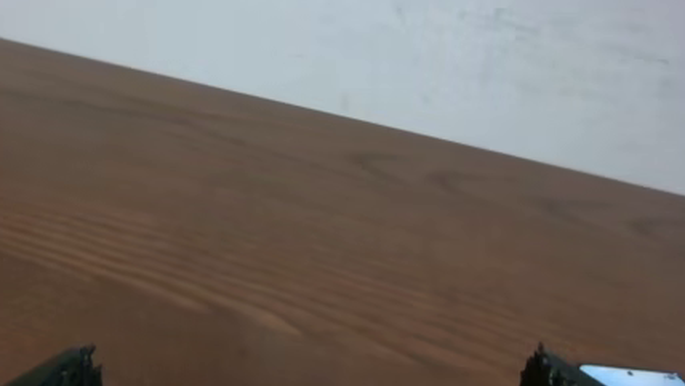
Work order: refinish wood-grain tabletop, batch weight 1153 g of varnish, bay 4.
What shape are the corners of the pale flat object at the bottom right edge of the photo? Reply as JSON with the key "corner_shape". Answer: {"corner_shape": "rounded"}
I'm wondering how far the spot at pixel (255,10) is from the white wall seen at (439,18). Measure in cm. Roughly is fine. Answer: approximately 21 centimeters
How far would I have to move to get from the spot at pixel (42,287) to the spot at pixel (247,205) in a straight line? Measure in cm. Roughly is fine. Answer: approximately 17 centimeters
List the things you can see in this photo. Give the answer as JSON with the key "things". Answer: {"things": ["brown wood-grain surface", "white wall or pale background", "two dark gripper fingertips", "pale flat object with a dark edge"]}
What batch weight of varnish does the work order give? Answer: 1153 g
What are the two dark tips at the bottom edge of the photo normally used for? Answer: Gripping and picking up objects
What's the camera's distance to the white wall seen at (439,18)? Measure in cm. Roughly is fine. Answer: approximately 57 centimeters
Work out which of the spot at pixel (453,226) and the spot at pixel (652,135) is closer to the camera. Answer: the spot at pixel (453,226)
